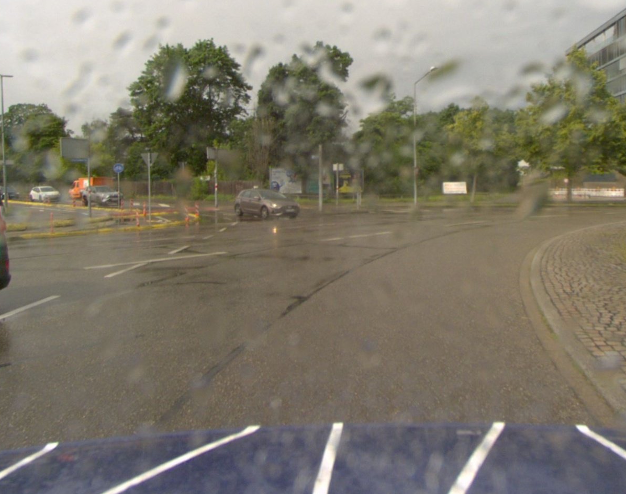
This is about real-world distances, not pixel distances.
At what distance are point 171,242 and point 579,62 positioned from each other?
3720 cm

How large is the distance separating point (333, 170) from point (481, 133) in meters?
16.3

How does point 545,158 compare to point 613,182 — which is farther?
point 613,182

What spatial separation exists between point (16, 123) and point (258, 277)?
289 feet

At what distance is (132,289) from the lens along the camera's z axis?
8.10 meters

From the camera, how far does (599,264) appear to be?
28.0 feet

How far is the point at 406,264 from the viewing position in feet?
31.9

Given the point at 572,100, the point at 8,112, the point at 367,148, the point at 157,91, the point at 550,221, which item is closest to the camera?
the point at 550,221

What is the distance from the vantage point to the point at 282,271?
9.39 metres

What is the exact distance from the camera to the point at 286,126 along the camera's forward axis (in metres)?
50.6

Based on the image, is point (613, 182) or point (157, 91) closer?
point (157, 91)

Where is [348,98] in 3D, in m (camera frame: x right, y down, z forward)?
(5.21, -20.84, 64.57)

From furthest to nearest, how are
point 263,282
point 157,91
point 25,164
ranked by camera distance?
point 25,164 > point 157,91 > point 263,282

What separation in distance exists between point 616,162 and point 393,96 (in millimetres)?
40578

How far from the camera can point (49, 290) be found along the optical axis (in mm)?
8299

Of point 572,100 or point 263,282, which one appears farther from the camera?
point 572,100

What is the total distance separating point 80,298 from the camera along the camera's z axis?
7.68 meters

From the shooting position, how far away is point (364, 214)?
26.2 m

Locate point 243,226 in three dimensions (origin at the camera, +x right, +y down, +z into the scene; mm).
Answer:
(-2837, -902, 20038)

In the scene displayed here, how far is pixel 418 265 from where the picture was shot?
9.57 meters

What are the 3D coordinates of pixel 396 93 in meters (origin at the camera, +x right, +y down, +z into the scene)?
(13.11, -23.73, 70.73)

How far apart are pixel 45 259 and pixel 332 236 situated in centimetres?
773

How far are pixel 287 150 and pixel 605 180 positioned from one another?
44.1 metres
